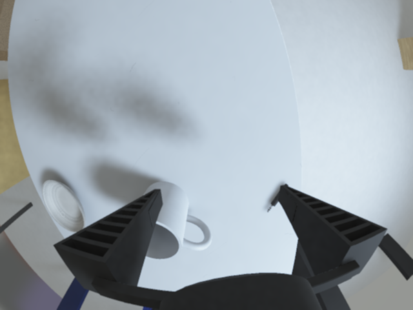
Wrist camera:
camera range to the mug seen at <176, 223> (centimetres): 16
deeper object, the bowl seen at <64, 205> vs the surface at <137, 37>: bowl seen at <64, 205>
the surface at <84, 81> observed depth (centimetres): 18
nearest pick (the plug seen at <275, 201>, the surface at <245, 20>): surface at <245, 20>
